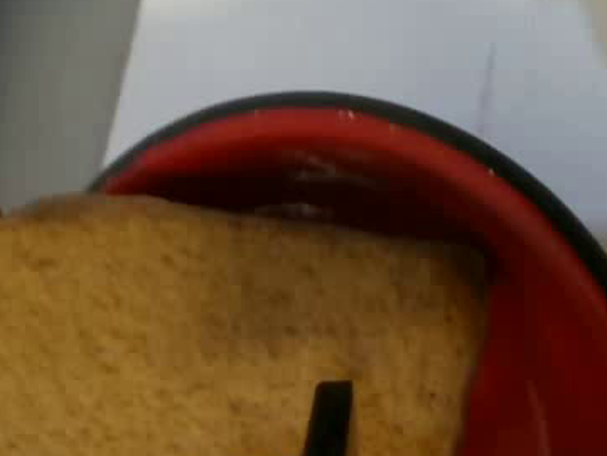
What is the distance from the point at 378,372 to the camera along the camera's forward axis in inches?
8.43

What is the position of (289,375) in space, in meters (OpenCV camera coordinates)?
(-0.003, 0.031, 0.212)

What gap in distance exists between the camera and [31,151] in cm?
38.3

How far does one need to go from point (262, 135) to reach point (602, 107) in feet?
0.262

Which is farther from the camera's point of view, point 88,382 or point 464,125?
point 464,125

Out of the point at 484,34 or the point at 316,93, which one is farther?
the point at 484,34

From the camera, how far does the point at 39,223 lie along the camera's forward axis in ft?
0.669

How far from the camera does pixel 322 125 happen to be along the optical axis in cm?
19.1

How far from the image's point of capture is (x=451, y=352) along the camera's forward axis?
0.710ft

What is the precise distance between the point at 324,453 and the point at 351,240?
0.245 ft

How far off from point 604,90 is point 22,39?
23.3 centimetres

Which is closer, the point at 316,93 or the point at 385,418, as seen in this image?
the point at 316,93

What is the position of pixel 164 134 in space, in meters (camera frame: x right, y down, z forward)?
(-0.028, -0.019, 0.210)

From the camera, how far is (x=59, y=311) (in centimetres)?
20.6

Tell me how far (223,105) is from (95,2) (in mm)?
187

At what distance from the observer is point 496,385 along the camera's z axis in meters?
0.233

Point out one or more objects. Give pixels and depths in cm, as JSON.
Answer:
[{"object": "red bowl", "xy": [575, 384], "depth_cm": 20.7}]

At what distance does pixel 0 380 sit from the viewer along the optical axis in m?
0.208
